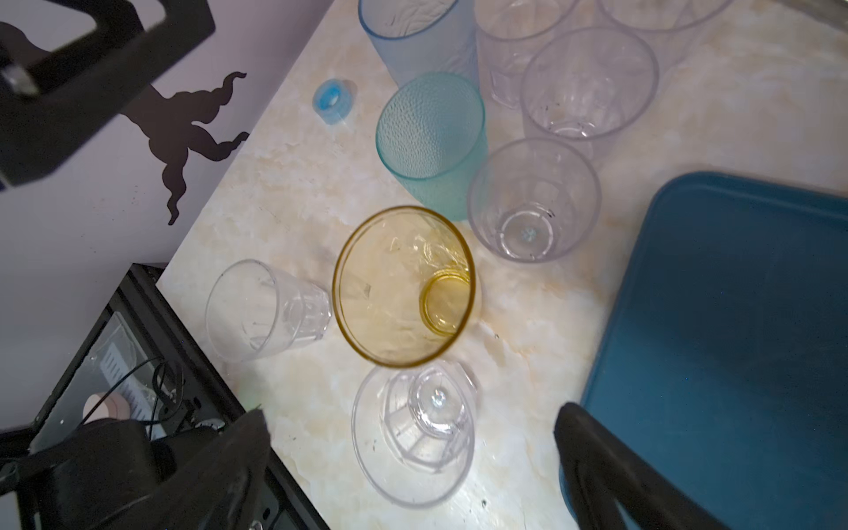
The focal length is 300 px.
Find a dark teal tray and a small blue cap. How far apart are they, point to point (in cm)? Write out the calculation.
Dark teal tray: at (717, 385), depth ~ 20.7 cm
Small blue cap: at (334, 98), depth ~ 39.6 cm
Gap in the image plane ~ 42.1 cm
Depth gap = 39.6 - 20.7 = 18.9 cm
Straight-line distance = sqrt(gap in the image plane**2 + depth gap**2) = sqrt(42.1**2 + 18.9**2) = 46.1 cm
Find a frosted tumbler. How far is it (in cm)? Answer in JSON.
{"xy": [419, 32], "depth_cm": 19.2}
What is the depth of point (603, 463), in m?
0.074
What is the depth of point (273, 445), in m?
0.317
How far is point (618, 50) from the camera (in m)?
0.206
